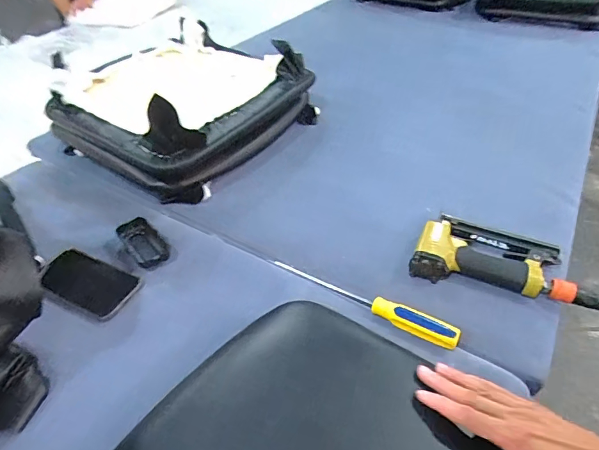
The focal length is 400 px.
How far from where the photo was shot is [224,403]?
424 mm

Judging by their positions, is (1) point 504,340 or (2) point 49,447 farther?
(1) point 504,340

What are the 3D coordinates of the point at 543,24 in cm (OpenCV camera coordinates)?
(87.4, -71.8, 144.9)

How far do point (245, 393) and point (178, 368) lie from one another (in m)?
0.145

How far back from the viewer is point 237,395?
429 mm

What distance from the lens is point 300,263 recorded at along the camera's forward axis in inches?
25.36

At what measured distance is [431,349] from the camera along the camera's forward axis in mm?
530

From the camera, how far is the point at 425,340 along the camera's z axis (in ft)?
1.741

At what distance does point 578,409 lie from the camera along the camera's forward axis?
126.5cm

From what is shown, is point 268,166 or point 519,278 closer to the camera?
point 519,278

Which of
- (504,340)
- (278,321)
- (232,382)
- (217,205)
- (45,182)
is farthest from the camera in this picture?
(45,182)

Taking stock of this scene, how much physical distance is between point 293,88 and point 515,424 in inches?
28.29

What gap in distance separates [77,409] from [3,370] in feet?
0.312

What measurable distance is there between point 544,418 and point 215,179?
1.982ft

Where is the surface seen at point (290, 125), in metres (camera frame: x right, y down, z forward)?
(-0.020, -0.230, 0.941)

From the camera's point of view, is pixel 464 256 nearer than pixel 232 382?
No

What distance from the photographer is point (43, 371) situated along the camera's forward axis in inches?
20.10

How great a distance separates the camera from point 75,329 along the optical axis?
55.2 cm

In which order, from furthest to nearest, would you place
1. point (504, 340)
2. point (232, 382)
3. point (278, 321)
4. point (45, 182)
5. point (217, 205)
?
point (45, 182) > point (217, 205) > point (504, 340) > point (278, 321) > point (232, 382)

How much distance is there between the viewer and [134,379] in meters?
0.524

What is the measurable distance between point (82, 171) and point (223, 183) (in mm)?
336

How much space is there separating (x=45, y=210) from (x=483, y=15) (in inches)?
59.37

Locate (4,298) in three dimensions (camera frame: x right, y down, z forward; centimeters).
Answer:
(-28.6, 7.1, 39.3)
